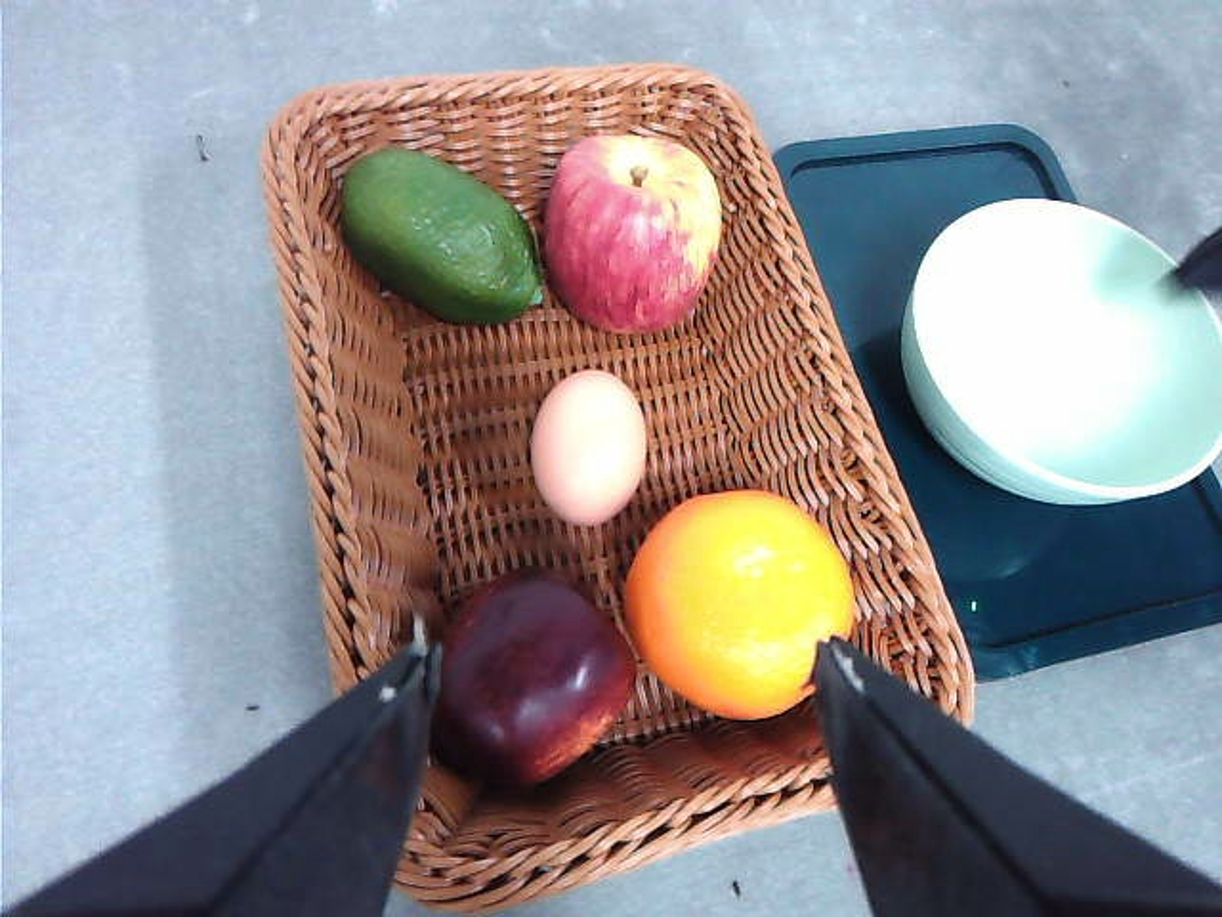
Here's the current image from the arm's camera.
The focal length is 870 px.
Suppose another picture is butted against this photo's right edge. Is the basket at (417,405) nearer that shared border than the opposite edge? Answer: no
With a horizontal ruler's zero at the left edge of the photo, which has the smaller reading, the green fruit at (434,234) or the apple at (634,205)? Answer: the green fruit
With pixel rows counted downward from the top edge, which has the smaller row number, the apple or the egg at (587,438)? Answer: the apple
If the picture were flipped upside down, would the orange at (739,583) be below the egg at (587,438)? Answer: no
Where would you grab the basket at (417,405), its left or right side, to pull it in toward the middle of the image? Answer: right
